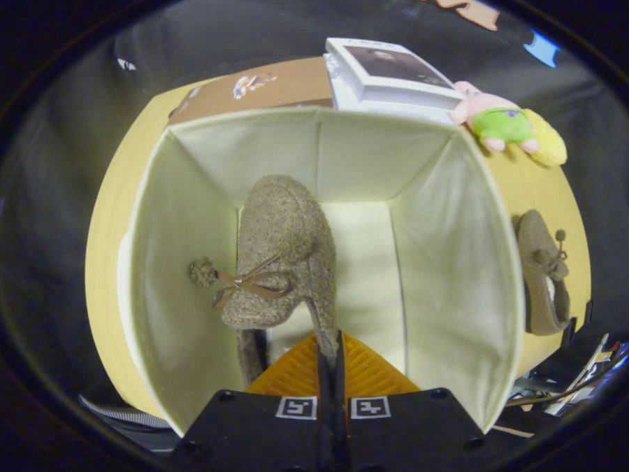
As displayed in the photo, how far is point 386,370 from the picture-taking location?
0.086m

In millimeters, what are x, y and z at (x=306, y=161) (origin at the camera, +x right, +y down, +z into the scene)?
(-7, -67, 172)

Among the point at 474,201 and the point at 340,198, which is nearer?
the point at 474,201

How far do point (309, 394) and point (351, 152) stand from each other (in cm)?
17.2

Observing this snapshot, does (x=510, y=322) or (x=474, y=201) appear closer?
(x=510, y=322)

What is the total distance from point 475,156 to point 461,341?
0.482 feet

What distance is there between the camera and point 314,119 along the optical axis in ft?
0.411

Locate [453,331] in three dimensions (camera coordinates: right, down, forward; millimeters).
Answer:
(103, 81, 133)

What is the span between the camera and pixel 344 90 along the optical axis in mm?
251

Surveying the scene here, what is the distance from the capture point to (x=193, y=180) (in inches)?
5.97

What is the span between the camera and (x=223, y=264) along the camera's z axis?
0.652 feet

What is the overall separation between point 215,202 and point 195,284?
0.278ft

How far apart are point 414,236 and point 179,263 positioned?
19.6cm

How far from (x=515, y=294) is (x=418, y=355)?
0.439ft

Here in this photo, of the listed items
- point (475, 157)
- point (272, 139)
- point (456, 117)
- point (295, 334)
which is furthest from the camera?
point (456, 117)

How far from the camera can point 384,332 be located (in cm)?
20.1

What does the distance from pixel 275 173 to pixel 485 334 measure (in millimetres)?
207

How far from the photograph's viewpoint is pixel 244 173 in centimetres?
17.7

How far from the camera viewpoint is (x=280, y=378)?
0.276 ft

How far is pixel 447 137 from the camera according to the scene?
0.421ft

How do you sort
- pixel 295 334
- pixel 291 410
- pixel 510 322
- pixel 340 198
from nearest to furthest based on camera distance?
pixel 291 410 → pixel 510 322 → pixel 295 334 → pixel 340 198

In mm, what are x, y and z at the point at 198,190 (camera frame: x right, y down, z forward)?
(-91, -41, 161)

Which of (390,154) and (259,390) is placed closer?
(259,390)
